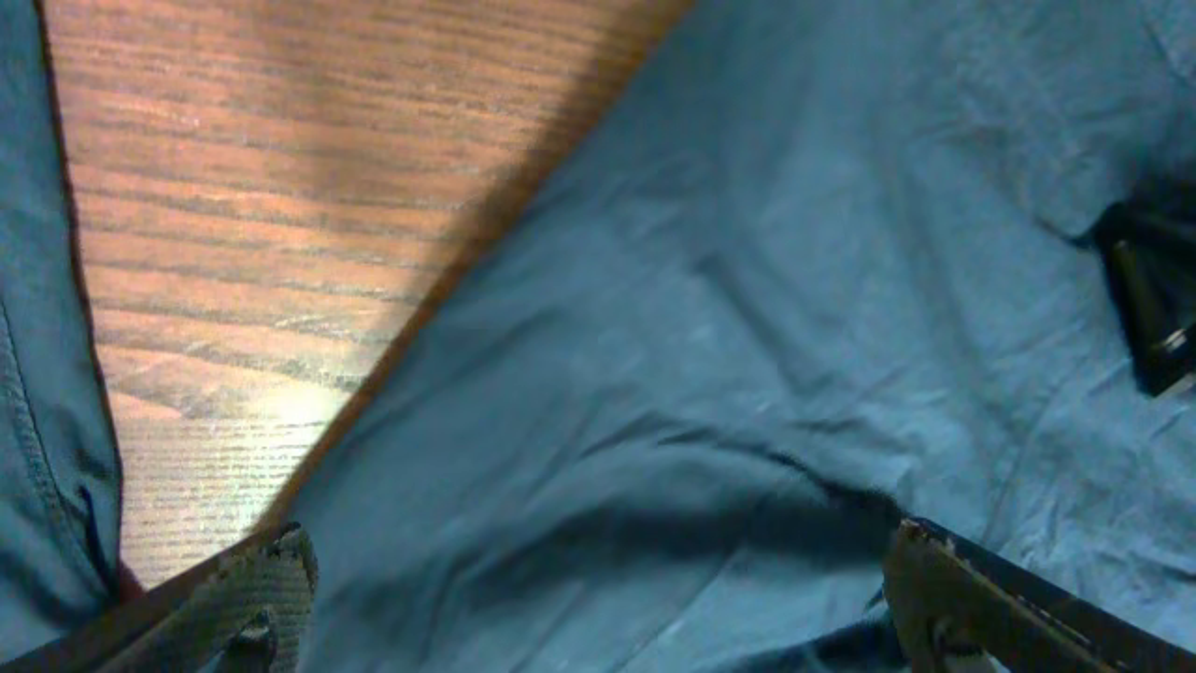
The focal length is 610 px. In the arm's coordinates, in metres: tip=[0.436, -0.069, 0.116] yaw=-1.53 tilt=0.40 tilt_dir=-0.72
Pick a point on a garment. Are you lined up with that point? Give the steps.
Garment: at (774, 348)
Spot straight below the gripper: (501, 376)
Offset right in the image ≈ 0.106 m
Offset up in the image ≈ 0.006 m
Image right, in the arm's axes = (cos(yaw), sin(yaw)) = (cos(-1.53), sin(-1.53)) = (0.041, -0.999)
Image up, in the arm's axes = (-sin(yaw), cos(yaw)) = (0.999, 0.041)
Move = offset right × image right + offset up × image up = 0.106 × (0.041, -0.999) + 0.006 × (0.999, 0.041) = (0.010, -0.106) m
Goal = tip + move = (0.436, -0.069) + (0.010, -0.106) = (0.446, -0.175) m
Distance to move = √(0.010² + (-0.106)²) = 0.106 m
Lined up (within 0.02 m)? 0.106 ≥ 0.02, so no
